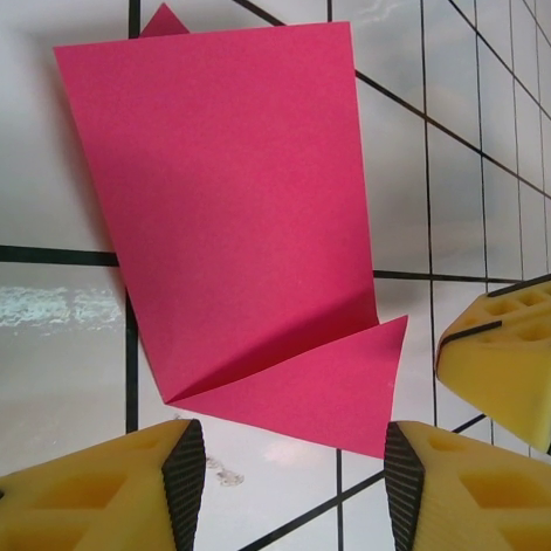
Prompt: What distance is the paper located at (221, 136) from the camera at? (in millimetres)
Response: 139 millimetres

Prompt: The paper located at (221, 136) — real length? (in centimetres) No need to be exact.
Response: 13 centimetres

